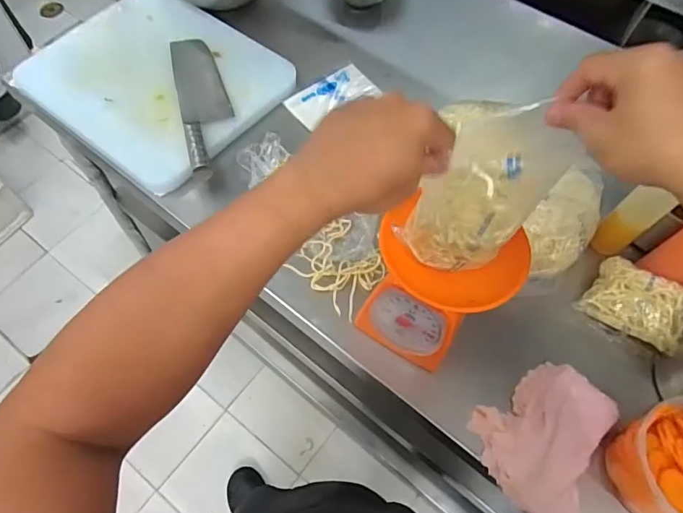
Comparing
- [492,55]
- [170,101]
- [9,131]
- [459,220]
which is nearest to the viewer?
[459,220]

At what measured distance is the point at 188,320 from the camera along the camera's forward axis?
0.265 meters

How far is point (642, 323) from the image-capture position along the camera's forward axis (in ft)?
2.015

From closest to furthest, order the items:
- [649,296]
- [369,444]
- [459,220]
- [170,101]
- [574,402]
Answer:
[459,220] → [574,402] → [649,296] → [170,101] → [369,444]

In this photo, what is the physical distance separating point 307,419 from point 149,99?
0.995 m

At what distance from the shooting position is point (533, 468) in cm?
52.3

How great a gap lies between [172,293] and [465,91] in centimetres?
87.1

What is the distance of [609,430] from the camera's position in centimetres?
56.8

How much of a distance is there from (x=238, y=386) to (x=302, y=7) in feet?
3.454

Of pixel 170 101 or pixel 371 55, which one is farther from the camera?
pixel 371 55

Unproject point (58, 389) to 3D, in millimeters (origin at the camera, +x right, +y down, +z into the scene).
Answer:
(-156, 73, 229)

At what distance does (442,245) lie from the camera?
455 millimetres

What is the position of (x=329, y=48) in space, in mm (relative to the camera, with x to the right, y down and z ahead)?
(-32, -429, 992)

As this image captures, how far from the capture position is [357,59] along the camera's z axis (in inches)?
39.01

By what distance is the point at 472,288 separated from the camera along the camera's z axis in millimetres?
487

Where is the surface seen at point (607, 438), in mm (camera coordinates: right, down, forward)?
(325, 226, 568)

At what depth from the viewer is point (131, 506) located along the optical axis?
46.69 inches

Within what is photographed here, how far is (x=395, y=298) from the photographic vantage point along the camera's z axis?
0.555 meters

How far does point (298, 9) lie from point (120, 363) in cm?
90.7

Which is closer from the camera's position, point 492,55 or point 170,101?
point 170,101

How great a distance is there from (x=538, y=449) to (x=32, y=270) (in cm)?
172.6

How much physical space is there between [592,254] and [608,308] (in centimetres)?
10.3

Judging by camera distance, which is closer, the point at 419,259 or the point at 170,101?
the point at 419,259
